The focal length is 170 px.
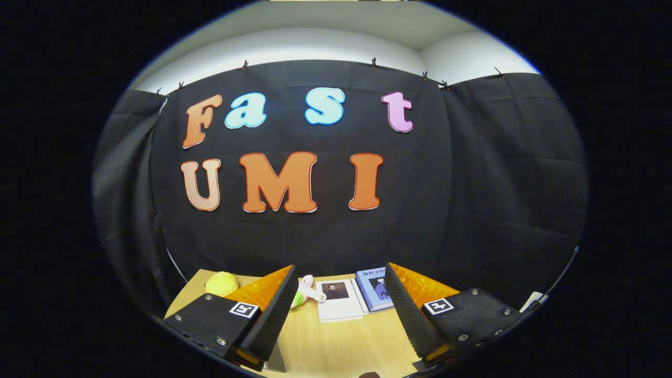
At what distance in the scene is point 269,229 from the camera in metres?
0.80

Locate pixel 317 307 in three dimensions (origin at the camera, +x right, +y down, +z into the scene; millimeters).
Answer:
(-86, 485, 520)

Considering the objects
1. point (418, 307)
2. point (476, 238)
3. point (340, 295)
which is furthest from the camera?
point (476, 238)

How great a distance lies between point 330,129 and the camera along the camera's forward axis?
0.78 m

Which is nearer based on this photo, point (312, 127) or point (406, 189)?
point (312, 127)

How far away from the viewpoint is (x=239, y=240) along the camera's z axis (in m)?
0.78

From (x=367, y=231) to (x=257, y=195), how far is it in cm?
59.7

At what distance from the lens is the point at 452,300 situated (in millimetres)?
63

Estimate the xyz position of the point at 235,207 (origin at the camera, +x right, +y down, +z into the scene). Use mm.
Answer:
(-528, 67, 751)

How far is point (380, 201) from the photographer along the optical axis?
877mm

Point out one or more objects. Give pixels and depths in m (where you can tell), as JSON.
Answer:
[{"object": "pink-green toy", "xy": [304, 291], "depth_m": 0.543}, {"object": "white book", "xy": [338, 299], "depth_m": 0.572}, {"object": "black cloth wall", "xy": [472, 184], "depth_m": 0.795}, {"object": "wooden tabletop", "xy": [336, 346]}, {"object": "yellow plush", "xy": [221, 283], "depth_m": 0.504}, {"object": "blue book", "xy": [374, 289], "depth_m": 0.552}]

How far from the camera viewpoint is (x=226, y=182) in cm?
72.3

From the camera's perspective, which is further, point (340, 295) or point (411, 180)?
point (411, 180)

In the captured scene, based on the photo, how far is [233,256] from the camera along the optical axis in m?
0.78

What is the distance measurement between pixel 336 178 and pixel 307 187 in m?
0.14

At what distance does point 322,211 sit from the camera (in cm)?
82.8

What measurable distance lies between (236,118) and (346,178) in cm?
68.9

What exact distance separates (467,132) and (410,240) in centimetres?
85.4
